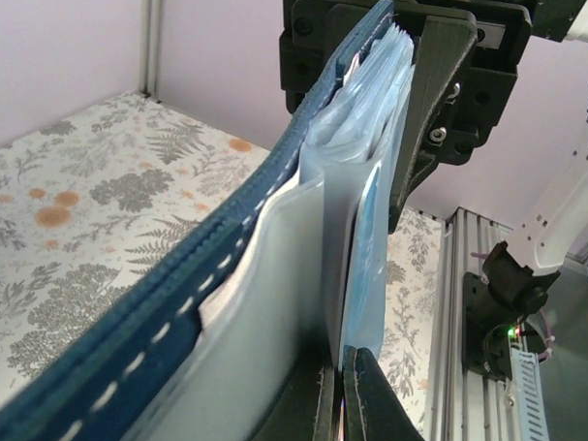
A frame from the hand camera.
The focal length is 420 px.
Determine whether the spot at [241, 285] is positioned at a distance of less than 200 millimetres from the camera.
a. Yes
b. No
a
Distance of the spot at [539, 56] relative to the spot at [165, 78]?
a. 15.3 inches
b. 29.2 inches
b
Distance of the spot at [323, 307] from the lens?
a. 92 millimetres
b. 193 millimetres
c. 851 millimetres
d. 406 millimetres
a
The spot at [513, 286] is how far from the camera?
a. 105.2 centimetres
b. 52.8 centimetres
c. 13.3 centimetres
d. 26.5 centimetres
b
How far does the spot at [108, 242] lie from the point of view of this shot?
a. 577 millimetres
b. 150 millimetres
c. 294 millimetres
a
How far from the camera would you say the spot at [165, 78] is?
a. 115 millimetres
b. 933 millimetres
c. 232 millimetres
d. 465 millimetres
b
